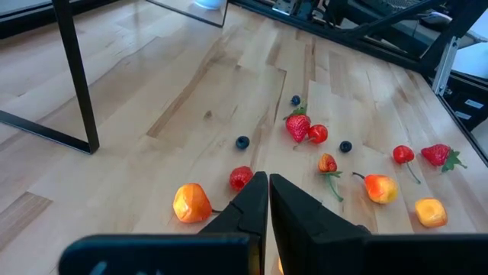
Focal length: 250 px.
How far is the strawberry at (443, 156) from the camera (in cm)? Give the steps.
True size ≈ 4.2 cm
Endpoints: (441, 143), (446, 170)
Size in pixels = sqrt((446 - 441)^2 + (170 - 143)^2) = 27 px
Depth = focal length * true size / size in pixels = 250 * 4.2 / 27 = 38.9 cm
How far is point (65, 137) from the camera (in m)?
0.24
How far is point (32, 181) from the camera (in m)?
0.20
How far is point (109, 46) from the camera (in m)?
0.37
